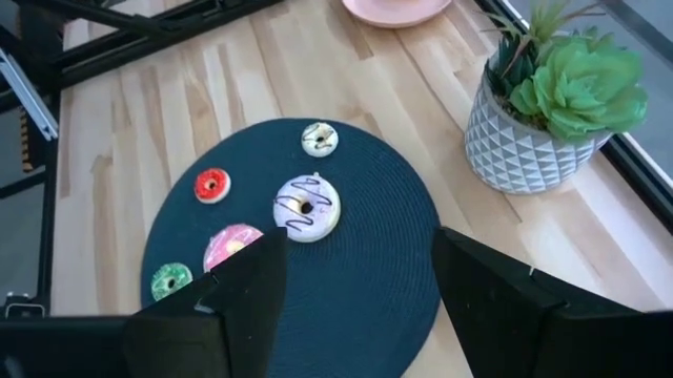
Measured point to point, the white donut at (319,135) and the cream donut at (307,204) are 10 cm apart.
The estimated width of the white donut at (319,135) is 5 cm.
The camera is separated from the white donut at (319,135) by 46 cm.
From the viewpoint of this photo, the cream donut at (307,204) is 43 cm away.
